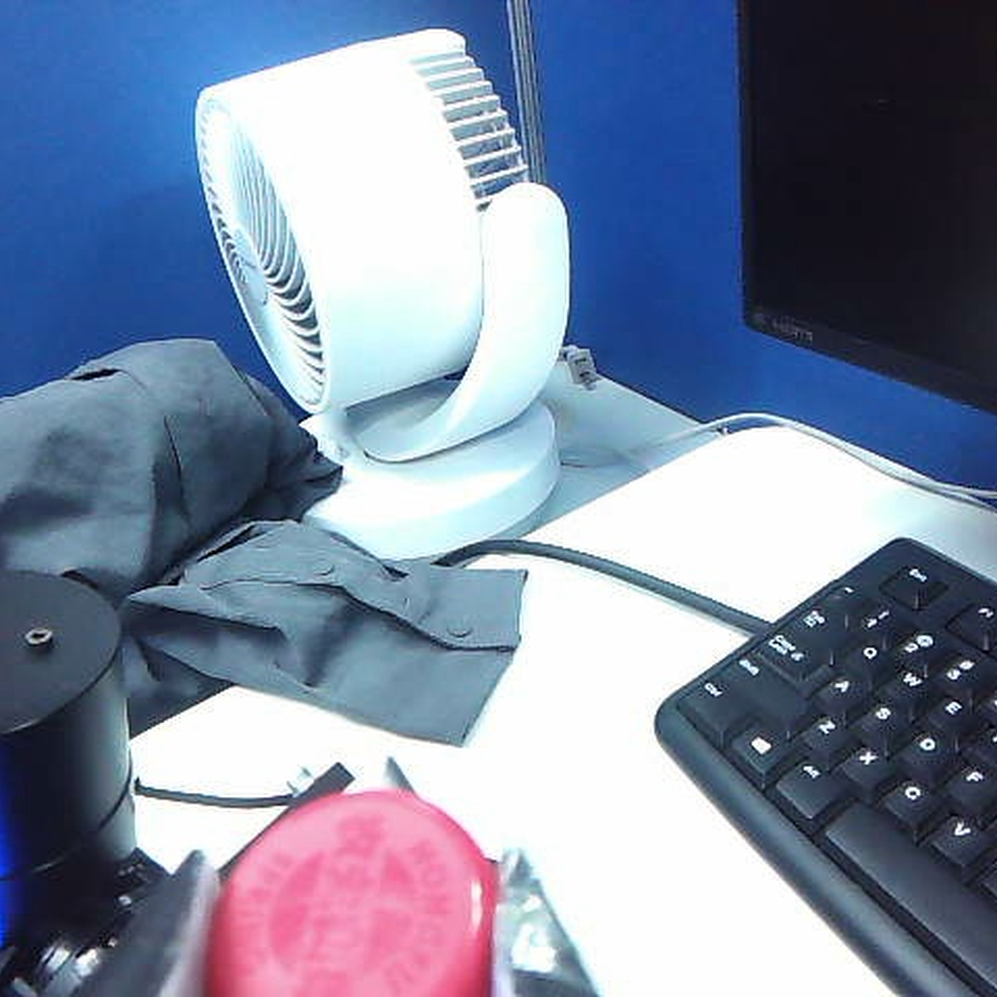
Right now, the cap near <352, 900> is 0.5 cm from the gripper tips.
